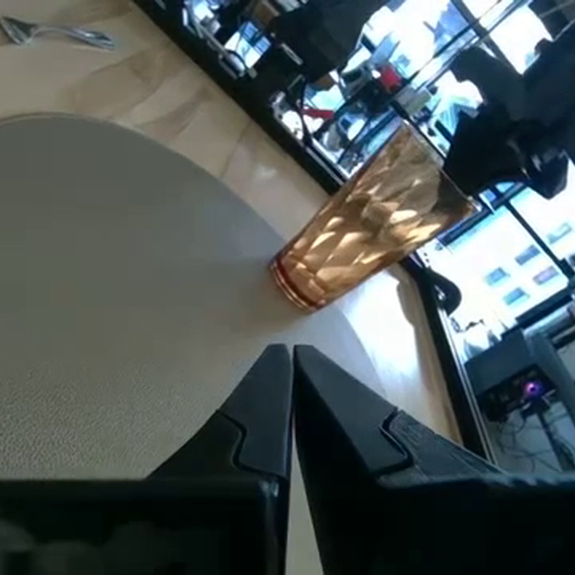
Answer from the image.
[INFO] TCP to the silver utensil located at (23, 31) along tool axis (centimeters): 34.6
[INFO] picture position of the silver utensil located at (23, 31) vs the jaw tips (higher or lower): higher
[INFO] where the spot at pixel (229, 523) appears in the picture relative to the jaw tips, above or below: below
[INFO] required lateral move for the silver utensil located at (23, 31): left
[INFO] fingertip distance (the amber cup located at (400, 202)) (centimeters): 30.0
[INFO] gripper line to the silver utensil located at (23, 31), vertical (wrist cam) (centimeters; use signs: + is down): -10.0
